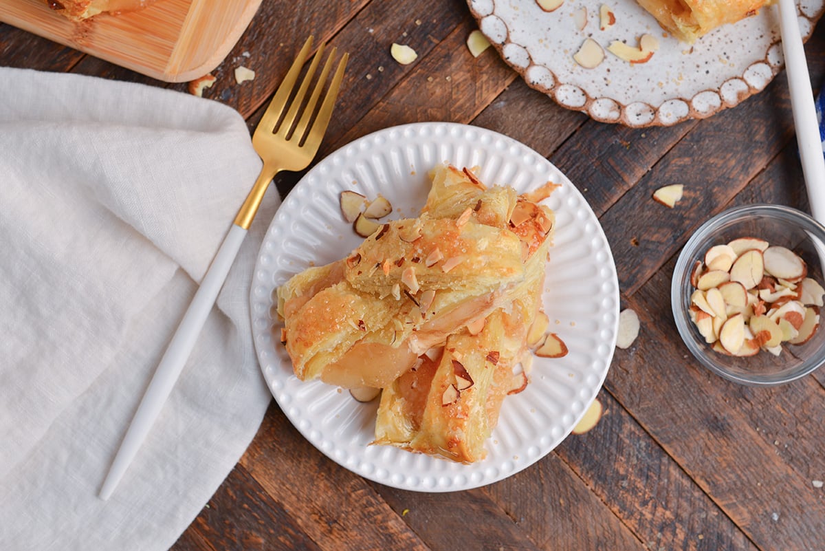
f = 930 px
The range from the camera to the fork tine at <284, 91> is 395 mm.
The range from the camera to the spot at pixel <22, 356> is 386 mm.
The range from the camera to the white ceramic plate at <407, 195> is 395 mm.
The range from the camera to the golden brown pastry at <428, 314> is 341 mm.
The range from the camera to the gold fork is 393 mm.
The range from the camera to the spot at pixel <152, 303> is 400 mm.
